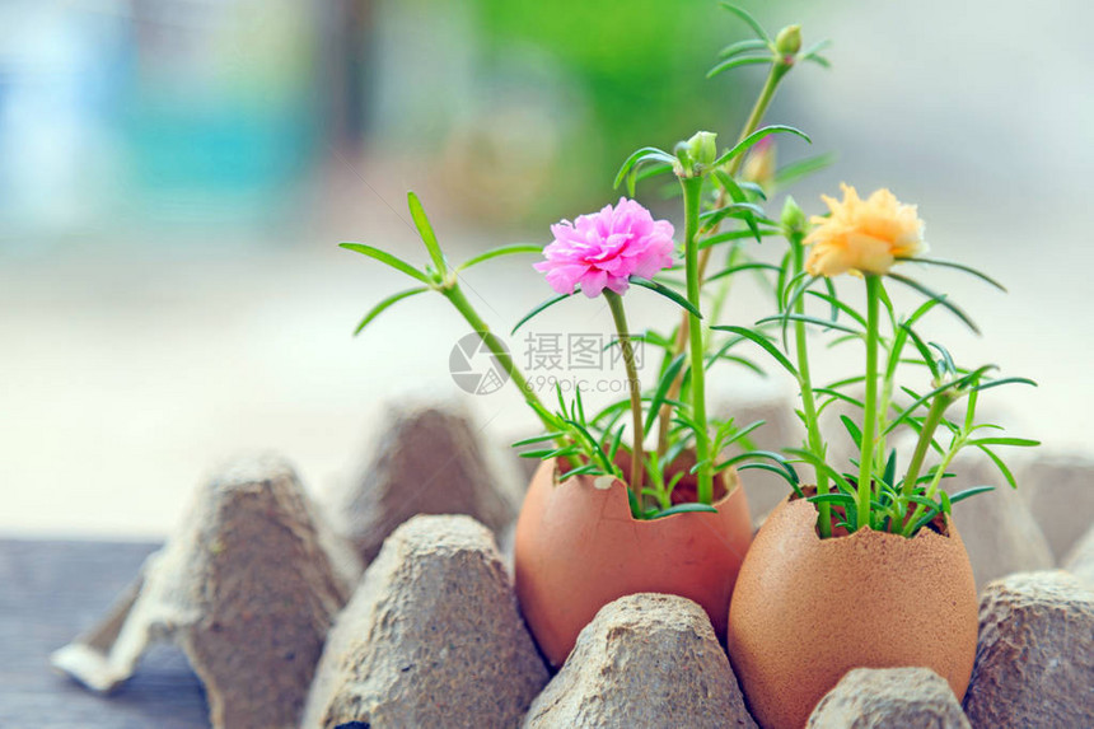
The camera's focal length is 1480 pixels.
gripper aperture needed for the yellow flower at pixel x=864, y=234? 1.9 centimetres.
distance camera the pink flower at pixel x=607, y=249 25.9 centimetres.
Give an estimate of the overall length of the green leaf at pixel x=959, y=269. 1.8 centimetres.
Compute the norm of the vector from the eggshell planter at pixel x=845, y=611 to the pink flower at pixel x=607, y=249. 7.6 centimetres.
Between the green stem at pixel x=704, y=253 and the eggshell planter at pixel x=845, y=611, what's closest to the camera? The eggshell planter.
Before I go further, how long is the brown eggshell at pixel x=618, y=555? 4.6 centimetres.
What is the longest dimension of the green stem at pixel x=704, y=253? 8.2 centimetres.
